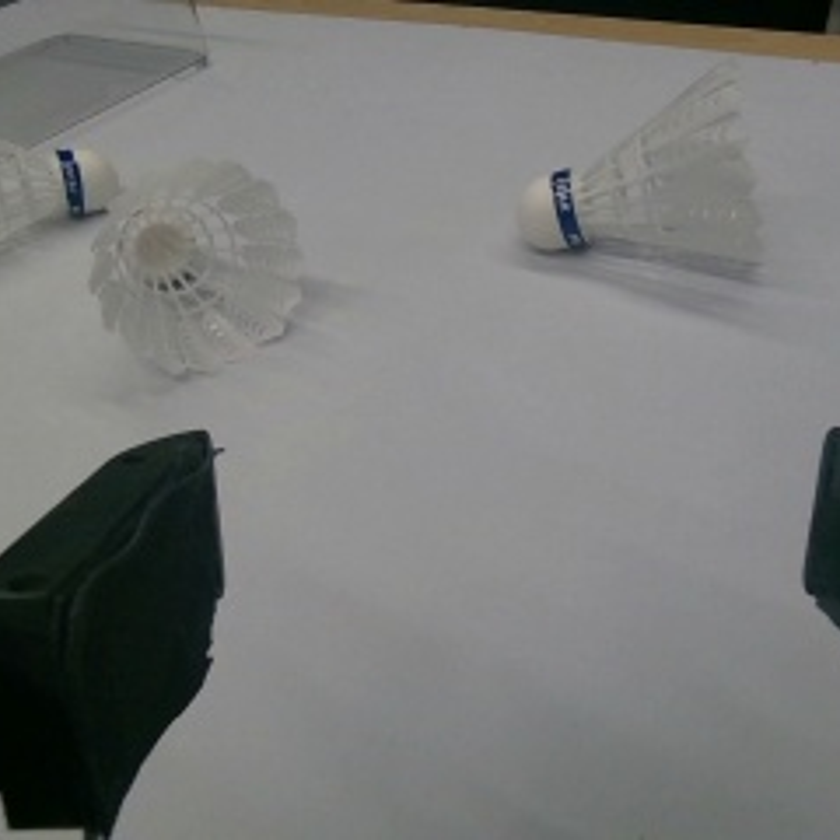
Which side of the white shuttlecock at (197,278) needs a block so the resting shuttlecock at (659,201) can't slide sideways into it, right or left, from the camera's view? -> right
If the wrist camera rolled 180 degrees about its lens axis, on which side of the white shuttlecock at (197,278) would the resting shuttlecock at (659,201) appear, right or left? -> left
